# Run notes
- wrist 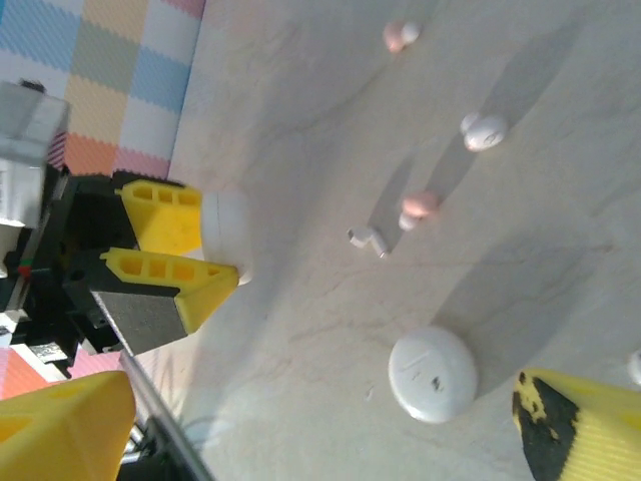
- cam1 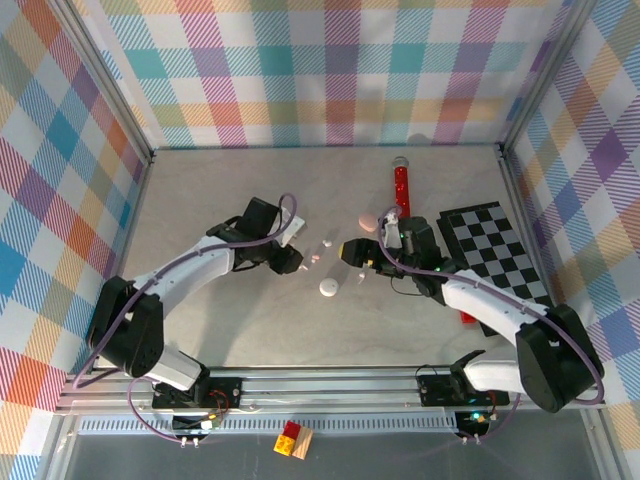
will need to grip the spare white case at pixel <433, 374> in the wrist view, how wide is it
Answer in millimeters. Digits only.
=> 48
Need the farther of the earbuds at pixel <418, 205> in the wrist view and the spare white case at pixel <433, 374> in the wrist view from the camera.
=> earbuds
